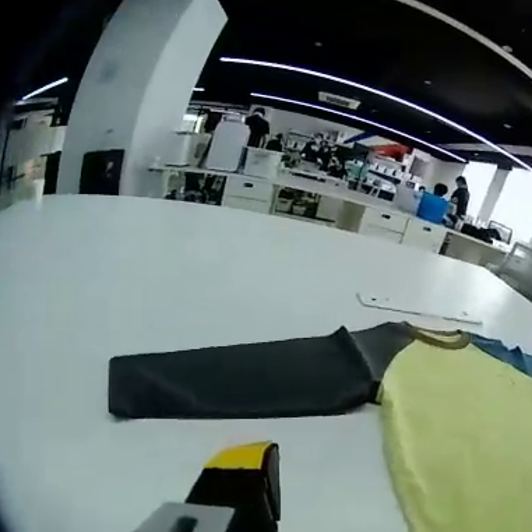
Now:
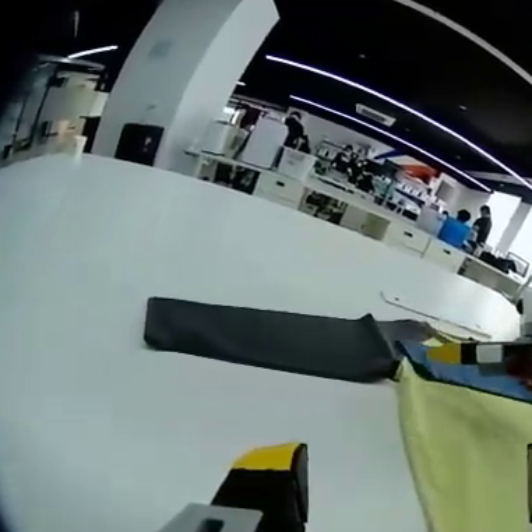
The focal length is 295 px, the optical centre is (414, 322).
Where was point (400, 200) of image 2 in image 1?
[374, 181]
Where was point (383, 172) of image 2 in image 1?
[354, 156]
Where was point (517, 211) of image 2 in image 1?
[494, 178]
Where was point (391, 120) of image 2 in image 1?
[356, 103]
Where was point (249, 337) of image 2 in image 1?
[215, 383]
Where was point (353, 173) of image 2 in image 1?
[324, 162]
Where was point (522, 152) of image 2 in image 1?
[494, 120]
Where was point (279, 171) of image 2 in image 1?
[246, 172]
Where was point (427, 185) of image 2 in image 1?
[401, 162]
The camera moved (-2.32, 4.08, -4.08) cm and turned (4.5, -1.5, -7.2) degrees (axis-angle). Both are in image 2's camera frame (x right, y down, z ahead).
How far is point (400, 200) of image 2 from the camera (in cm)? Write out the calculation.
Same point in image 1: (374, 181)
Lens distortion: too large to triangulate
Depth ≈ 540.3 cm
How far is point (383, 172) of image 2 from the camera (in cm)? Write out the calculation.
Same point in image 1: (354, 156)
Lens distortion: too large to triangulate
Depth ≈ 520.2 cm
